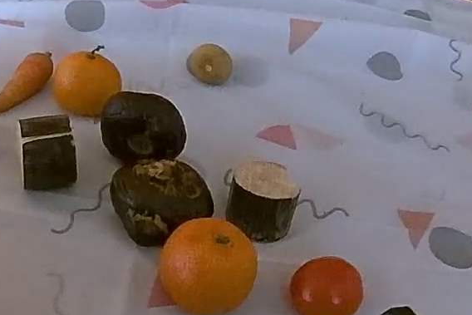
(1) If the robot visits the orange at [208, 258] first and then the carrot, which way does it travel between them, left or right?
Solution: left
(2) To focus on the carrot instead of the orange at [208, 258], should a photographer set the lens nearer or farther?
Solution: farther
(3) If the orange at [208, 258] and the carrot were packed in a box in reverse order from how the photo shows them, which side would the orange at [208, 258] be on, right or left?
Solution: left
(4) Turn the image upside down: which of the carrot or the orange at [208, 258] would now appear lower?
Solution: the carrot
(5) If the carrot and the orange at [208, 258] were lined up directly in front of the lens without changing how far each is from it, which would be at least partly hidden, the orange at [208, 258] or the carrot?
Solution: the carrot
